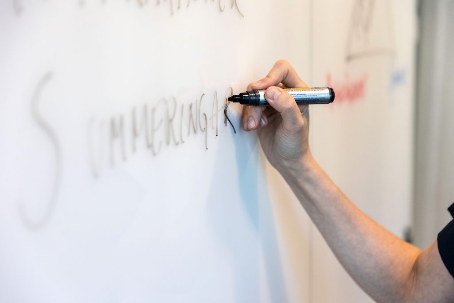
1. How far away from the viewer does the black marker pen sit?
Roughly 77.7 cm from the viewpoint.
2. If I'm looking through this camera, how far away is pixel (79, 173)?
60.7 cm, roughly.
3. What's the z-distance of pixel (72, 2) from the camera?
Around 58.7 cm.
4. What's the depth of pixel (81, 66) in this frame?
About 59.8 cm.
